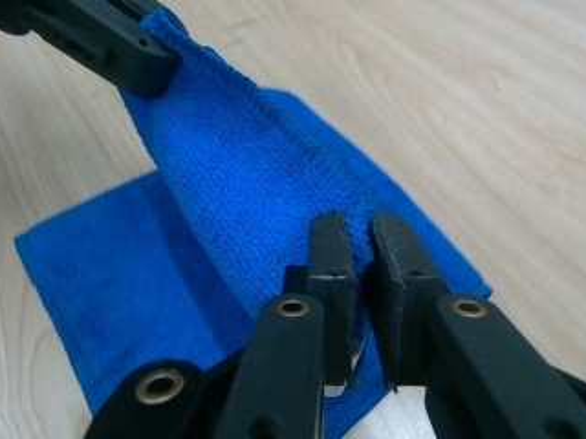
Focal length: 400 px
Q: Which object has the greater depth, the point at (412, 110) or the point at (403, 363)?
[A] the point at (412, 110)
[B] the point at (403, 363)
A: [A] the point at (412, 110)
Q: Give the depth of the point at (310, 275) relative to the camera.
[A] 75 mm
[B] 123 mm
A: [A] 75 mm
Q: What is the Euclidean distance between the point at (211, 108) and the point at (403, 363)?
[A] 93 mm
[B] 25 mm
[C] 48 mm
[D] 13 mm
A: [A] 93 mm
Q: Depth of the point at (336, 75) from the viewer?
[A] 2807 mm
[B] 266 mm
[C] 584 mm
[D] 1280 mm
A: [B] 266 mm
